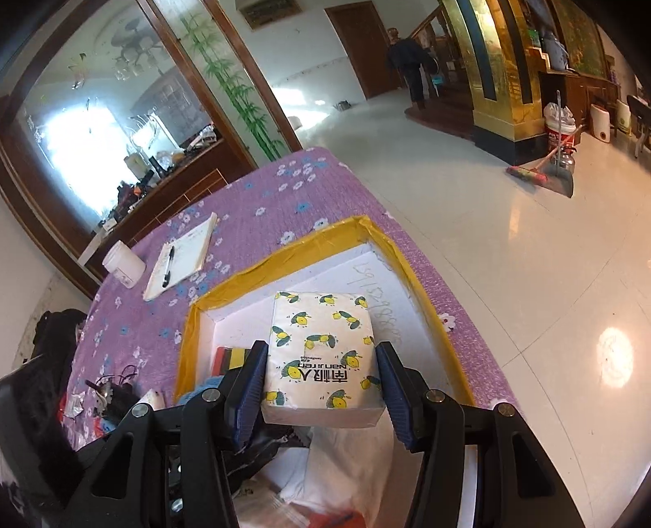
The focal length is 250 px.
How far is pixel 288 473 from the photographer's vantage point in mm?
138

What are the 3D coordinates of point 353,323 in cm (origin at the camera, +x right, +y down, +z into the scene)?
(1.4, 3.0, 12.5)

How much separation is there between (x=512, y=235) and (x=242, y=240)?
1.280 metres

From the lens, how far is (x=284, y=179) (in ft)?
1.697

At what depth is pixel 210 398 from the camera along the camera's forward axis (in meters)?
0.067

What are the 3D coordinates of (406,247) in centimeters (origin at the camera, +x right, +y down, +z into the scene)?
(8.5, -1.8, 25.4)

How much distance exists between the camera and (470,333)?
0.168 m

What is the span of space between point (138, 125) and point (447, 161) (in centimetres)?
403.3

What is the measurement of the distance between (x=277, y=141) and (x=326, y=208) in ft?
3.493

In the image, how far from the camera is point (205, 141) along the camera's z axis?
99.8 cm

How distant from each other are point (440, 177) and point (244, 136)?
129.1 cm

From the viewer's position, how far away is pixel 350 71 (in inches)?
139.07

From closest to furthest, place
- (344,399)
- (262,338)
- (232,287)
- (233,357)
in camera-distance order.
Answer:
(344,399) < (233,357) < (262,338) < (232,287)

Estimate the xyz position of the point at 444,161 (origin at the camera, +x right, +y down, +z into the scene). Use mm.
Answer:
(920, -807, 1686)

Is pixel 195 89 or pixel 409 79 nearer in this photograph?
pixel 195 89

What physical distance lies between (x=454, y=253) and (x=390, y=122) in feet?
7.390

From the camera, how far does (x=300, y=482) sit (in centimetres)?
12.9

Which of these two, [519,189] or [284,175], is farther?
[519,189]

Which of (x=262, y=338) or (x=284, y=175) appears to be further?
(x=284, y=175)

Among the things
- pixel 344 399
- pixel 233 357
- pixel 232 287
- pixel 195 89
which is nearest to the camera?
pixel 344 399

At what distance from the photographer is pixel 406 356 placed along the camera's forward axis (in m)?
0.169

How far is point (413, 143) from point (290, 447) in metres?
2.449

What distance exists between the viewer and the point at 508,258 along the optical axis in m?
0.978
